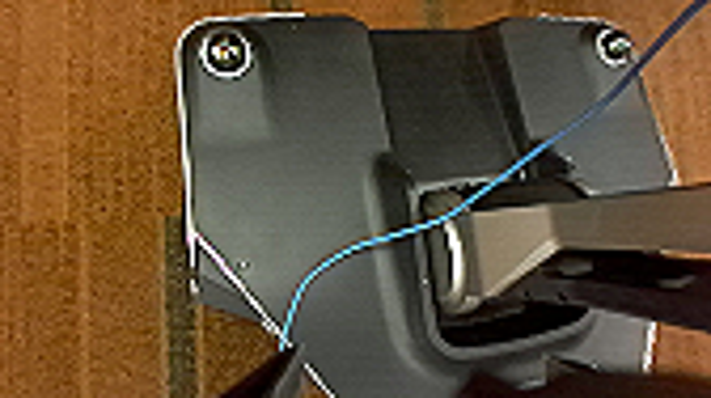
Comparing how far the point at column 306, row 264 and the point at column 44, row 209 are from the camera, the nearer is the point at column 306, row 264.
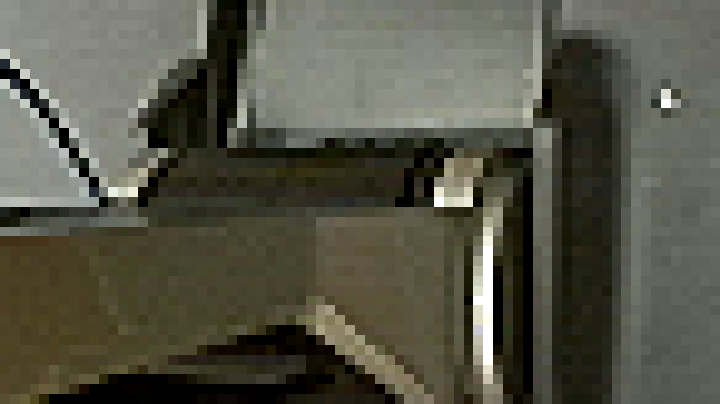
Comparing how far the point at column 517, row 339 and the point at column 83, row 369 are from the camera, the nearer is the point at column 83, row 369.
